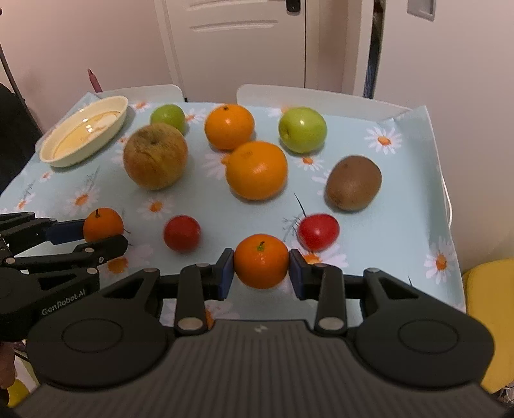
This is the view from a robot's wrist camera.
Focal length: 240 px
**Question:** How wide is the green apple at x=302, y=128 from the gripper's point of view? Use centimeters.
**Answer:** 5.4

